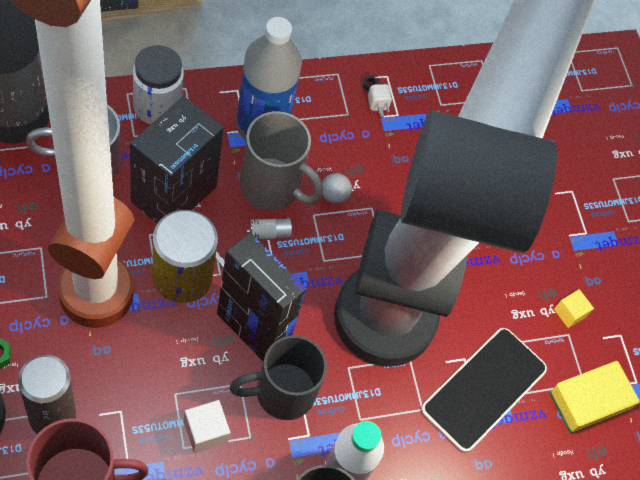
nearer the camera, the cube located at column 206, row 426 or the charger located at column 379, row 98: The cube
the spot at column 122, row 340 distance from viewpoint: 137 centimeters
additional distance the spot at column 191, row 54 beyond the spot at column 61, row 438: 126 centimeters
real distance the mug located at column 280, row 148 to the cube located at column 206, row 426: 38 centimeters
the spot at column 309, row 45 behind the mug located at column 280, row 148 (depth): 109 centimeters
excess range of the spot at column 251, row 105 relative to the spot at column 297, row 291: 21 centimeters
